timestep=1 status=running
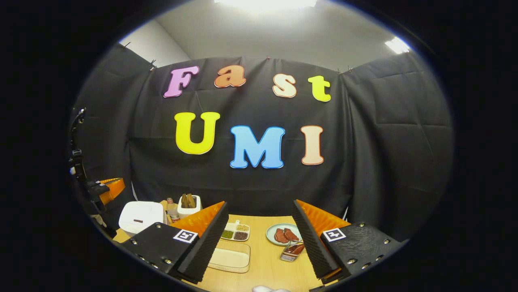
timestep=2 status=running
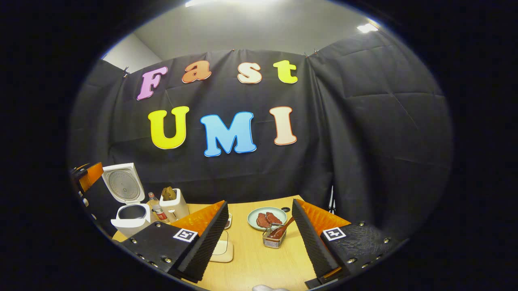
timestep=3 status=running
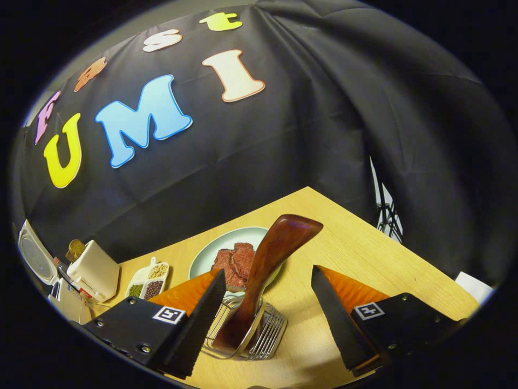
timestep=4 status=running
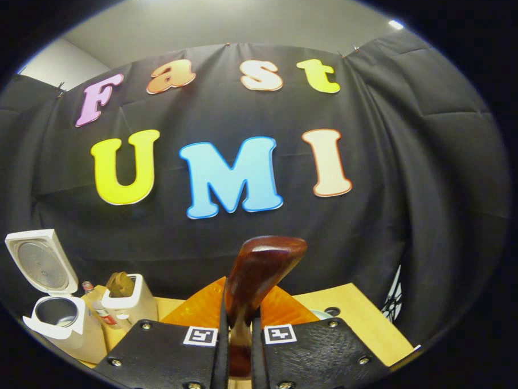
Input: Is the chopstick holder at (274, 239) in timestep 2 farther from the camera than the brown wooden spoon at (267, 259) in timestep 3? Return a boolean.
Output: true
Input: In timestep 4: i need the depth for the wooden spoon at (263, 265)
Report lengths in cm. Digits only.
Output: 7.1
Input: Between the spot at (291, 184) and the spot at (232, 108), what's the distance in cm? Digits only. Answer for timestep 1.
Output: 72.3
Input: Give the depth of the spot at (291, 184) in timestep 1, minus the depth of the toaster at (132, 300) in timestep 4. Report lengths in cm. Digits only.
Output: 54.8
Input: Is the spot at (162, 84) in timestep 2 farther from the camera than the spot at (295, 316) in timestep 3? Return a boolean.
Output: true
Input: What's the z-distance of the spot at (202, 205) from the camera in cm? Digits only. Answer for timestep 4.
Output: 63.8
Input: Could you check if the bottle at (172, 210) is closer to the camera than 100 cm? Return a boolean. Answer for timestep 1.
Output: true
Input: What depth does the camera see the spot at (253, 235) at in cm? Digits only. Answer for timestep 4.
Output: 66.7
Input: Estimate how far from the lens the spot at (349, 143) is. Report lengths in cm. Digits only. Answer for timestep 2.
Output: 74.9
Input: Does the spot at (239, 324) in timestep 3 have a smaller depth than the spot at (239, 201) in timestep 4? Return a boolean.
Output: true
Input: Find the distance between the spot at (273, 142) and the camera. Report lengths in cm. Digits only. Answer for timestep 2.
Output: 91.9
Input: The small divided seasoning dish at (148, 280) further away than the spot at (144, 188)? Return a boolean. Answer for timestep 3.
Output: false
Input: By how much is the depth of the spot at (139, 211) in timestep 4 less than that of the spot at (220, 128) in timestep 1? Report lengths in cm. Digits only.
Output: 22.6
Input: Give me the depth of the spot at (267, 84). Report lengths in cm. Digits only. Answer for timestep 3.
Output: 53.2
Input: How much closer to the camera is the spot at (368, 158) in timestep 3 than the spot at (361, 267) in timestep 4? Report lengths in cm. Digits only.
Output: 13.4
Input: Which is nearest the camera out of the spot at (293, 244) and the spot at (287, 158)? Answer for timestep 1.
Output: spot at (293, 244)
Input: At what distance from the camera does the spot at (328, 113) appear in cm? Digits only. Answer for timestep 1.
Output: 91.4
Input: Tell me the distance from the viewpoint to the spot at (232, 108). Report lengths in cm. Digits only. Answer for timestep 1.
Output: 82.6
